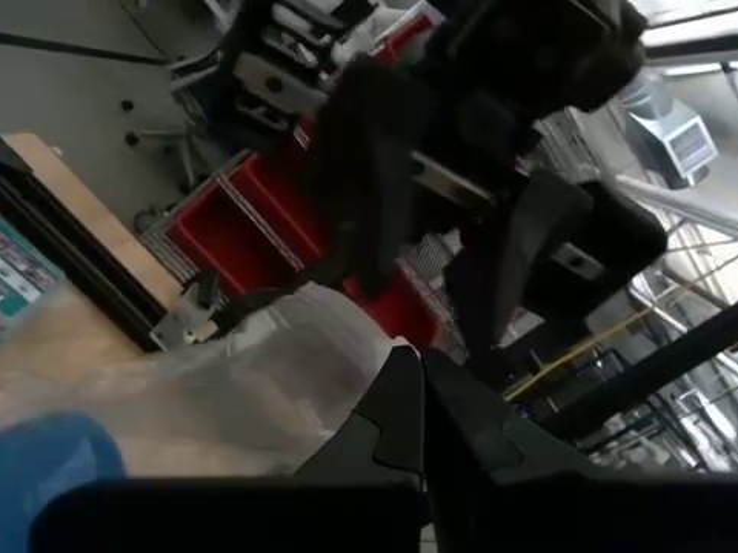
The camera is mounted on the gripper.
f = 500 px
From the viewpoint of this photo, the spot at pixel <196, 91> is 284 cm away.
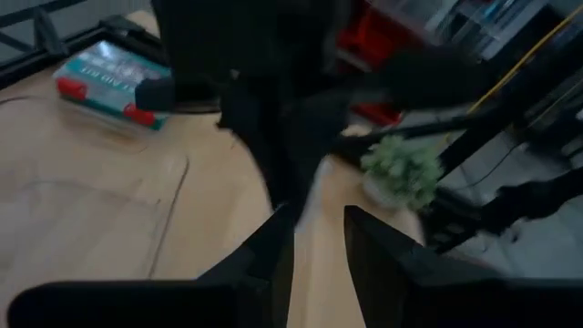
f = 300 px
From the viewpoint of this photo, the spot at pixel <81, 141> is 39 cm away.
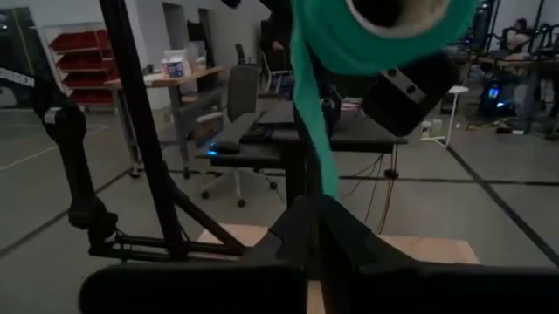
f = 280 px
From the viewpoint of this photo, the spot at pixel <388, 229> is 200 cm away.
